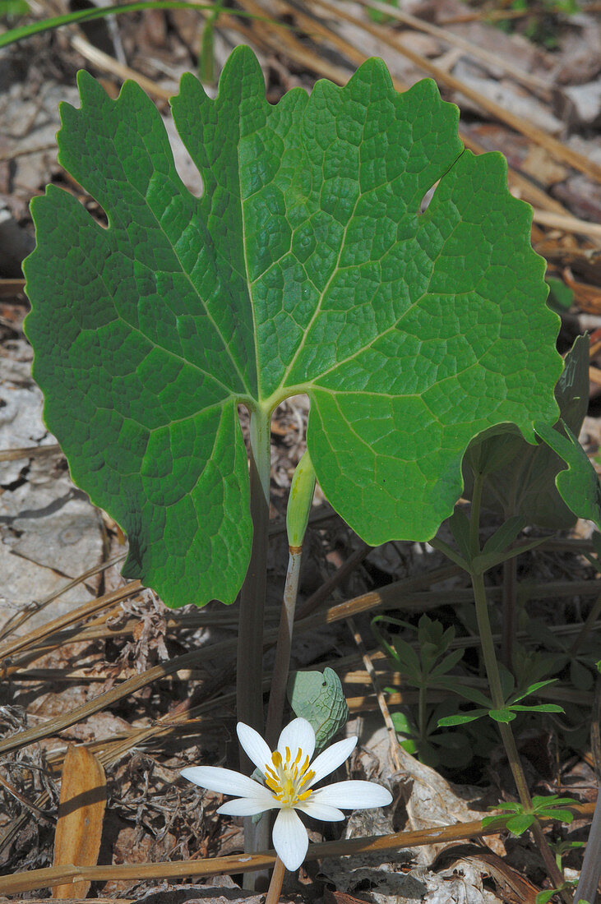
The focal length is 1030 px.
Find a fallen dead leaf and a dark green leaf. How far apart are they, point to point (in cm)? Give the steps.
Fallen dead leaf: at (80, 817), depth ≈ 26.9 cm
Dark green leaf: at (530, 463), depth ≈ 27.7 cm
Gap across the image ≈ 15.1 cm
Depth gap = 27.7 - 26.9 = 0.8 cm
Distance = √(gap across the image² + depth gap²) = √(15.1² + 0.8²) = 15.1 cm
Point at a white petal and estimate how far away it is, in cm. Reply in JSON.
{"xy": [224, 781], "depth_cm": 22.4}
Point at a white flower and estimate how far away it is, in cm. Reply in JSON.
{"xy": [290, 786], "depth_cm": 22.5}
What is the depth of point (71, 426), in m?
0.225
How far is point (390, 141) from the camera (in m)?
0.257
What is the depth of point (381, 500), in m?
0.238
